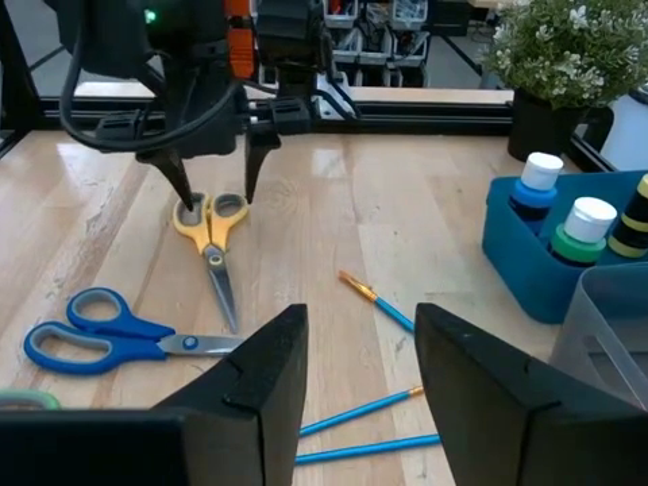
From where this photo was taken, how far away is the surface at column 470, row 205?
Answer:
Roughly 0.482 meters.
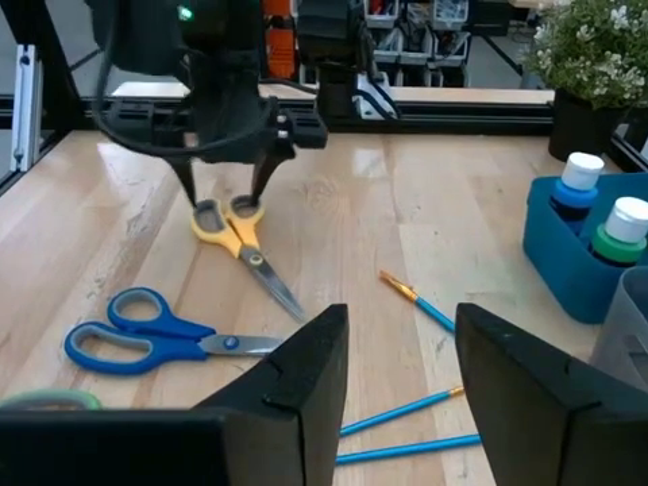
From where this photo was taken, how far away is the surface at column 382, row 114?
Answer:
Roughly 0.603 meters.
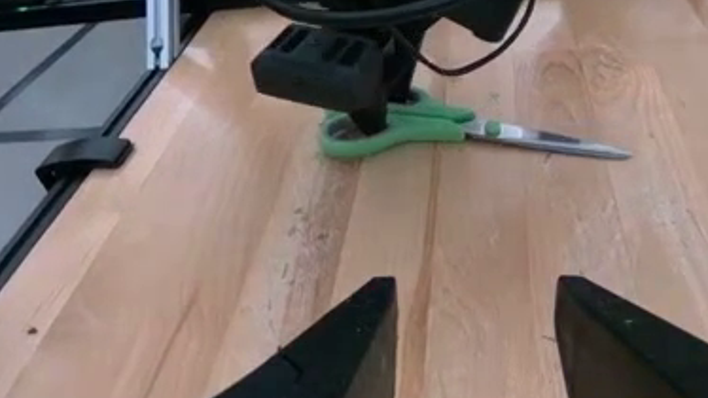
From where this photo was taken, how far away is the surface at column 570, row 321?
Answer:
Roughly 0.094 meters.
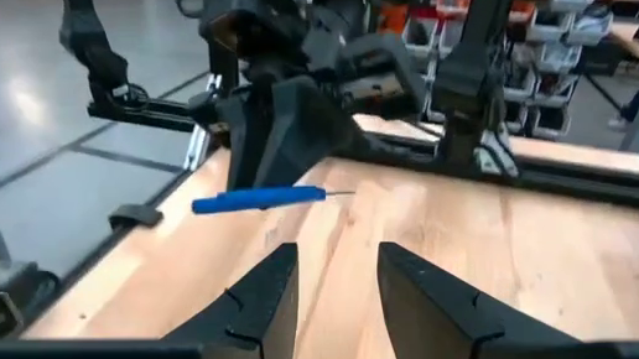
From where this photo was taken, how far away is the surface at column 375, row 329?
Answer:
Roughly 0.357 meters.
